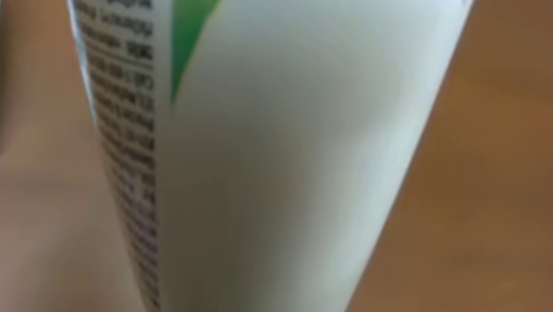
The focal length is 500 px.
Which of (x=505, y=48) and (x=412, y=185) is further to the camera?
(x=505, y=48)

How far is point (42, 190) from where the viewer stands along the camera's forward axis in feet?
1.032

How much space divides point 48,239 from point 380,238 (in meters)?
0.239

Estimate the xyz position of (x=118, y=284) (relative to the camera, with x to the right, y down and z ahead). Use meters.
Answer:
(-0.102, 0.082, 0.315)

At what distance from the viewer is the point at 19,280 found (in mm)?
295

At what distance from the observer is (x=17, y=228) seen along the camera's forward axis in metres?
0.303

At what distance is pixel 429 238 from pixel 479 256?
4.7cm

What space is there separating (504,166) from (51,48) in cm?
38.5

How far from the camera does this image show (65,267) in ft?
1.007

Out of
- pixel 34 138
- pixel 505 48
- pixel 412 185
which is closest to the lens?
pixel 34 138

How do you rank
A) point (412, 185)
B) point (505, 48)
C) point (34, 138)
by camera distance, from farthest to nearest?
point (505, 48) > point (412, 185) > point (34, 138)

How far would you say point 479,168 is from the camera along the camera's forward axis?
447 mm

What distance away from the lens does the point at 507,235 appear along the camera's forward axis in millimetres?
436

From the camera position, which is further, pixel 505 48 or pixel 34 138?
pixel 505 48

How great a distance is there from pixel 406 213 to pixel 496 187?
0.096 meters

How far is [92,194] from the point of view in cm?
32.5

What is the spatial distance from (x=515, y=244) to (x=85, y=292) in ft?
1.125

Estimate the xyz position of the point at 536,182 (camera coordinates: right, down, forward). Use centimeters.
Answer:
(22.9, 2.3, 46.5)

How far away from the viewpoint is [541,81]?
0.505m

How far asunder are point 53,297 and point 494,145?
37.9 cm

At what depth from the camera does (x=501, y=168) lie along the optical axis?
455mm

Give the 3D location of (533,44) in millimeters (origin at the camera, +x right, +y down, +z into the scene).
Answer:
(232, -101, 474)
